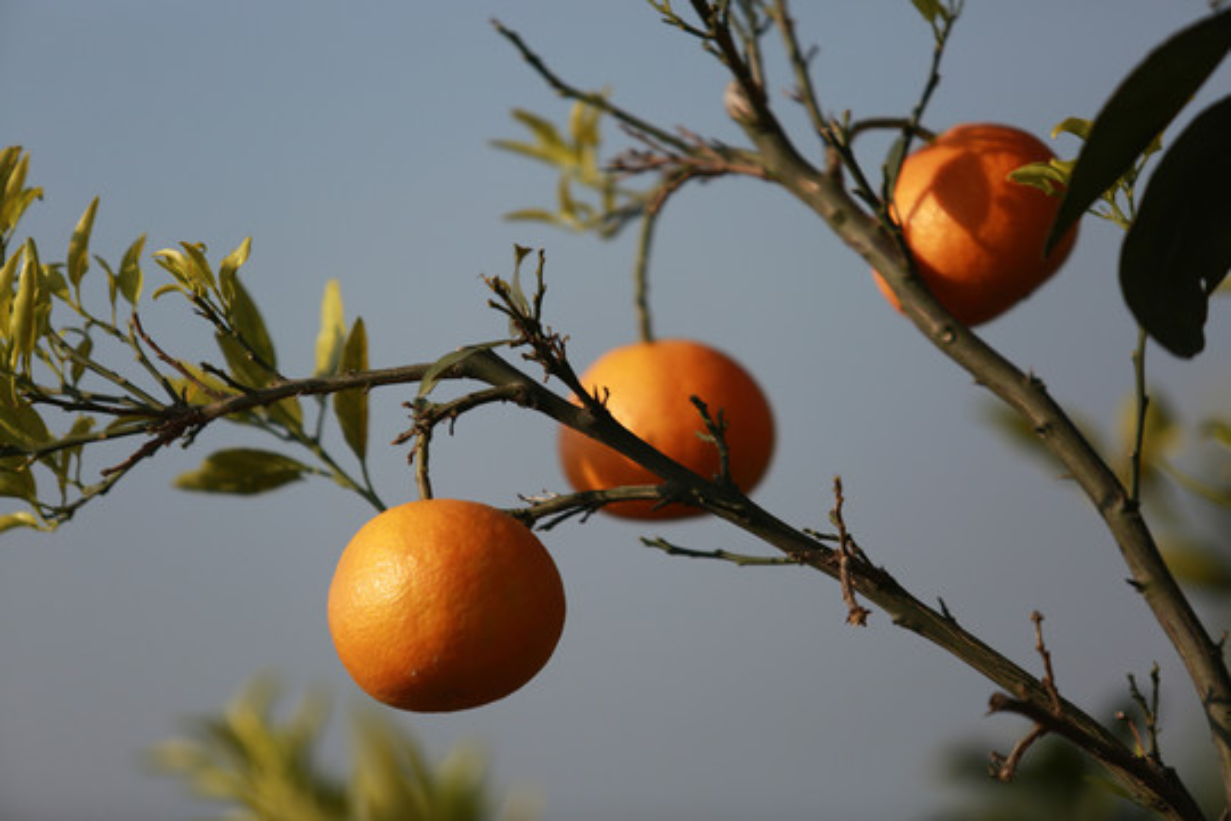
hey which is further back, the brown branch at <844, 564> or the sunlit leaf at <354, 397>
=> The sunlit leaf
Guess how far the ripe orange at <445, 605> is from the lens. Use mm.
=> 472 mm
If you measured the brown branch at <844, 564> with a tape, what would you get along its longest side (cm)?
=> 3.8 cm
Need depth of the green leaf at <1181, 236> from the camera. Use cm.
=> 43.4 cm
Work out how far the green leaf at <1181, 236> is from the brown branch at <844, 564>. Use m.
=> 0.118 m
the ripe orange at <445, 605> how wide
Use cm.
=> 6.3 cm
